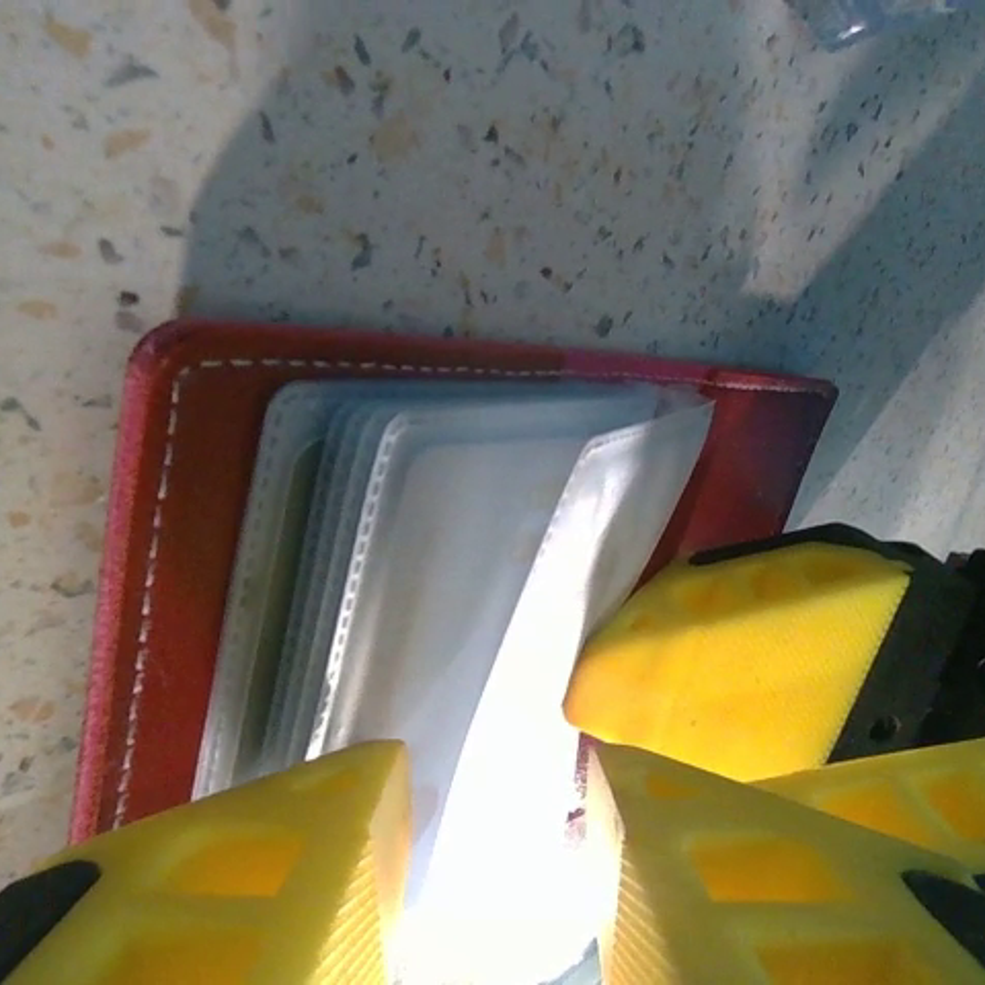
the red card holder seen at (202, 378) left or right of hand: left
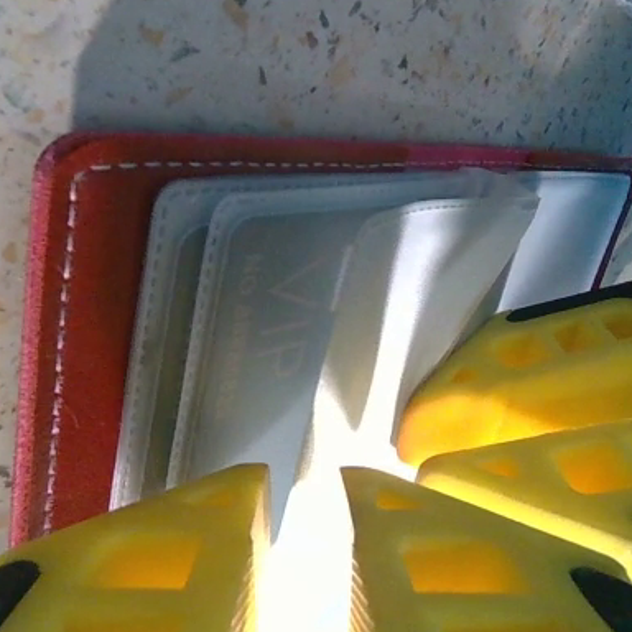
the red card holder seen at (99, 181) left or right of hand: left
